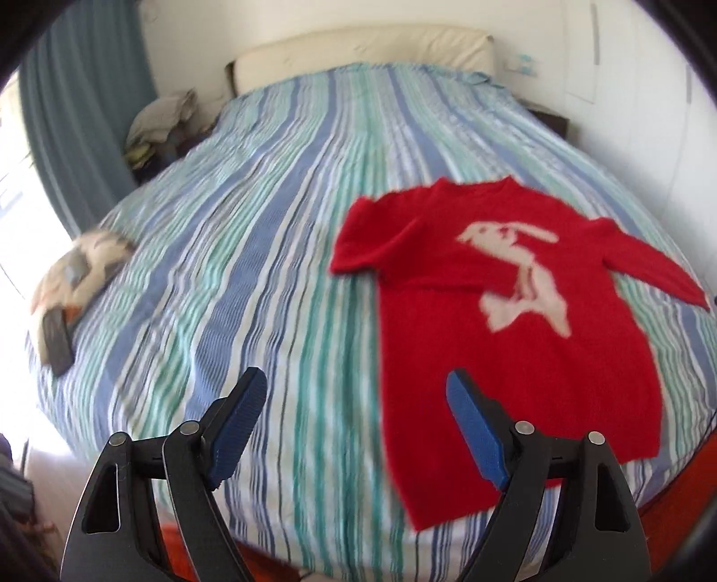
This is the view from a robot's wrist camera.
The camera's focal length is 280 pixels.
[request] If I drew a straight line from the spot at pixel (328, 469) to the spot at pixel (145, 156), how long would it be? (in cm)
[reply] 224 cm
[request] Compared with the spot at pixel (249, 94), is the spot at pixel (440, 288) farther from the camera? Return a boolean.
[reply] false
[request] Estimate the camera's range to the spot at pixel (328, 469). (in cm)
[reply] 20 cm
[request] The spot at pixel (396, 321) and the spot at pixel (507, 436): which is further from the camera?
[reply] the spot at pixel (396, 321)
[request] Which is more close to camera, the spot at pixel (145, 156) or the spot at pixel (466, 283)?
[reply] the spot at pixel (466, 283)
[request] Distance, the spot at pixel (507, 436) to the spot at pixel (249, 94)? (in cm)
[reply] 198 cm
